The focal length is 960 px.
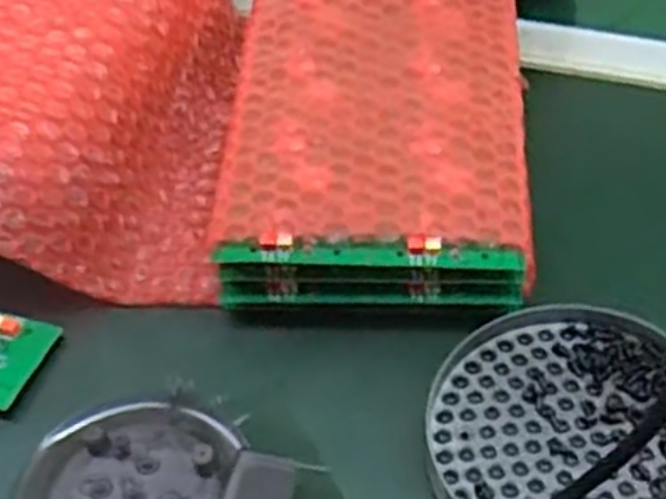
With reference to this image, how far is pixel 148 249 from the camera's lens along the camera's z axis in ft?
1.445

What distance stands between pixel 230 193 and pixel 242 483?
0.124 meters

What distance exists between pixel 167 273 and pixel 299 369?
0.248ft

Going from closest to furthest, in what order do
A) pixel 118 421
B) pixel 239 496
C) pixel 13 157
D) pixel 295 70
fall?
pixel 239 496
pixel 118 421
pixel 13 157
pixel 295 70

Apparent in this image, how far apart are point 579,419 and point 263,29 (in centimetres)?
24.7

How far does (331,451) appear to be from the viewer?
1.225ft

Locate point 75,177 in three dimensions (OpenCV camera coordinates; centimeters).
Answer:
(-11.1, -3.0, 42.6)

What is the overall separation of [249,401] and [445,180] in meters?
0.123

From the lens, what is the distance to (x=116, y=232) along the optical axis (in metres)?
0.438

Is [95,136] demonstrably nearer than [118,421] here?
No

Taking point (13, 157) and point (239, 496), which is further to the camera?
point (13, 157)

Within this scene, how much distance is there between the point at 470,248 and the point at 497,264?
0.041 feet

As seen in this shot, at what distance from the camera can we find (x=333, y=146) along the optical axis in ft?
1.381

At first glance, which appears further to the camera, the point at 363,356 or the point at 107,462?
the point at 363,356

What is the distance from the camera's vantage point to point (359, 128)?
426 millimetres

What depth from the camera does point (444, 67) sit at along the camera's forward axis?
455 millimetres

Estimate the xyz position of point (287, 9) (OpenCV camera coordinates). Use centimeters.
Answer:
(-2.2, -11.8, 49.2)

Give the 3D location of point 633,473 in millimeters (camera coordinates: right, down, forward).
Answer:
(111, 83, 345)

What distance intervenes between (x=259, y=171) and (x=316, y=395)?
3.83 inches

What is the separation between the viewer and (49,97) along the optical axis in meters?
0.435

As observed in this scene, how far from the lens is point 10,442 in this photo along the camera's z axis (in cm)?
38.1

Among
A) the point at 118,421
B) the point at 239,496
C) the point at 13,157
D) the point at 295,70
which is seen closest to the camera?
the point at 239,496

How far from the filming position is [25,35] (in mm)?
456
